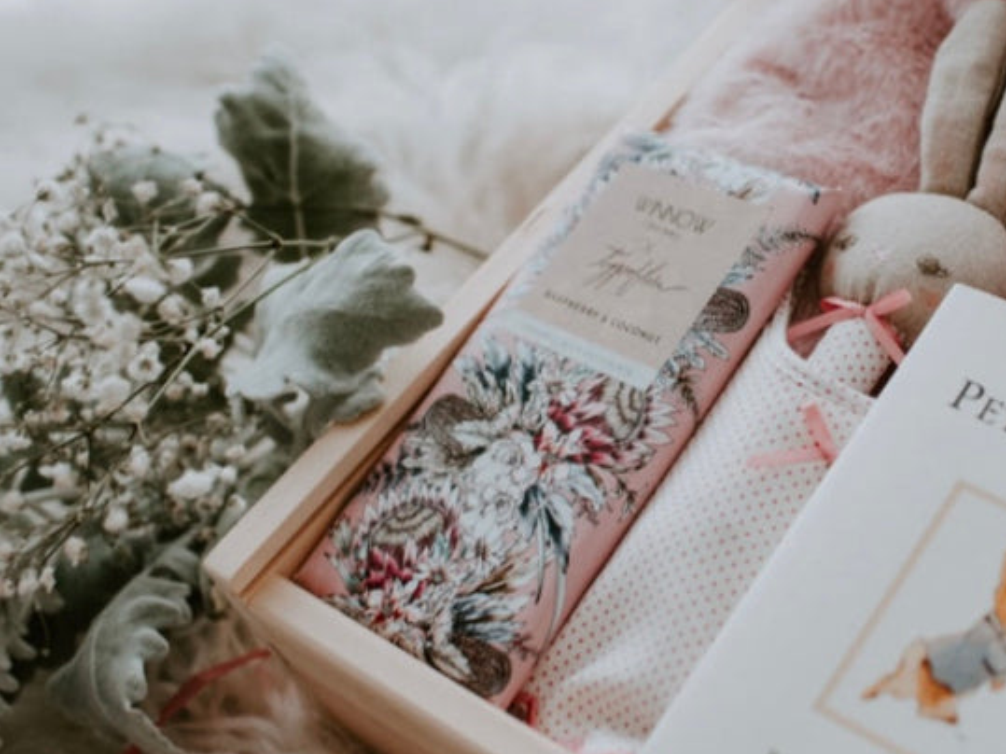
distance from the pink satin ribbon seen at [868, 316] to the beige plush bunny toy seen at [965, 176]? 50 millimeters.
Find the depth of the pink satin ribbon seen at [868, 316]. 602 millimeters.
please estimate depth for the beige plush bunny toy 620 millimeters.
